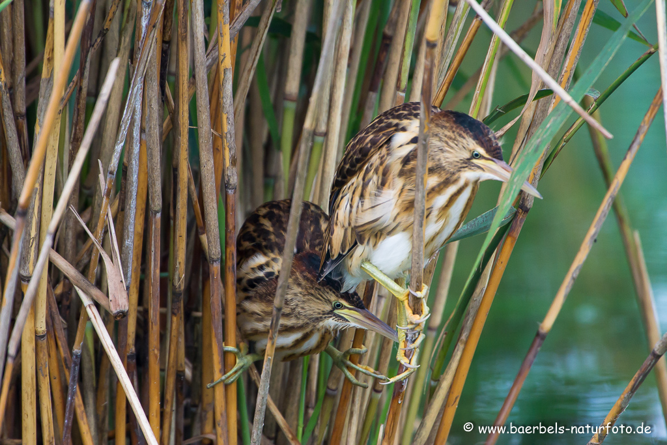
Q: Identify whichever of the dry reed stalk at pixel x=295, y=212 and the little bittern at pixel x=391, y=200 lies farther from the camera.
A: little bittern
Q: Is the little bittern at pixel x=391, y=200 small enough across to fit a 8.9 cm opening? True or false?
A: False
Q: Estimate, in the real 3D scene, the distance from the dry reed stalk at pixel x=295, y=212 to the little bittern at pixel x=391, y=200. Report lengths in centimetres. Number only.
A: 14.4
